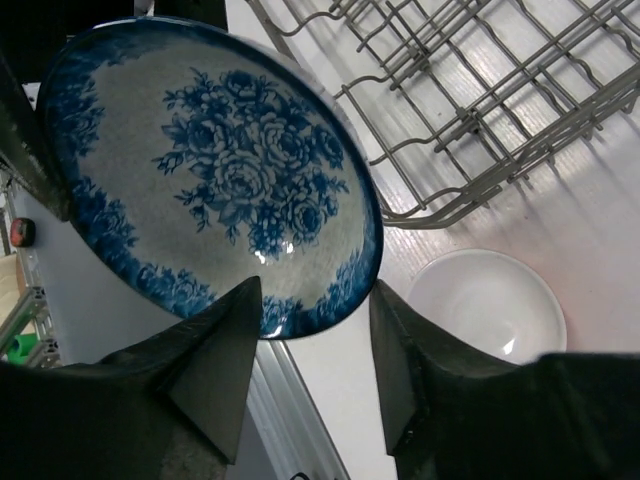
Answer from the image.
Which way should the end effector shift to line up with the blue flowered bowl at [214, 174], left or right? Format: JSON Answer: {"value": "left"}
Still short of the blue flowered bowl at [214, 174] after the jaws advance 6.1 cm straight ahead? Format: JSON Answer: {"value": false}
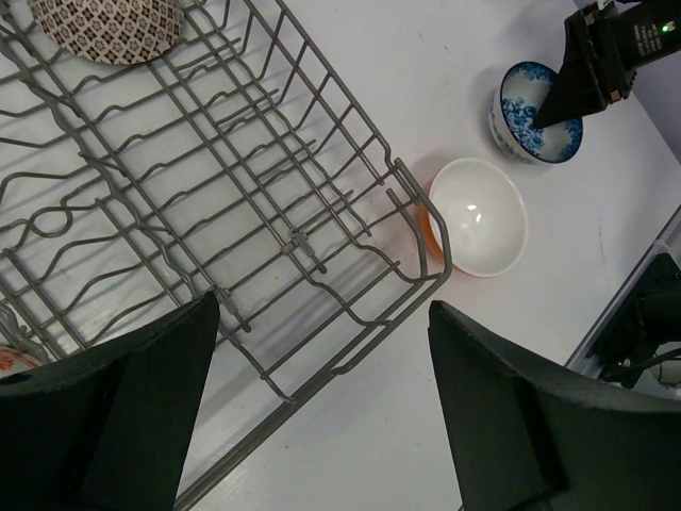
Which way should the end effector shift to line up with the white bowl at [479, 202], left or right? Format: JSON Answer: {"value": "right"}
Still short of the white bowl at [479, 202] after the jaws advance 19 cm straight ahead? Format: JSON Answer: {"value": true}
